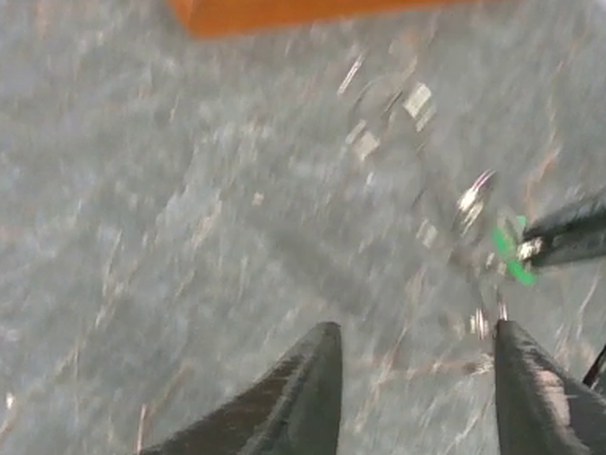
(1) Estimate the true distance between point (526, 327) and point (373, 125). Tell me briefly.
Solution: Estimated: 175 mm.
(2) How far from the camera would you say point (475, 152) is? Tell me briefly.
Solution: Somewhere near 497 mm.
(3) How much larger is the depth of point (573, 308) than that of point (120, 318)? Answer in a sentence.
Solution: My estimate is 82 mm.
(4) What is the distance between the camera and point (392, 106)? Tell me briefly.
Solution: 496 mm.
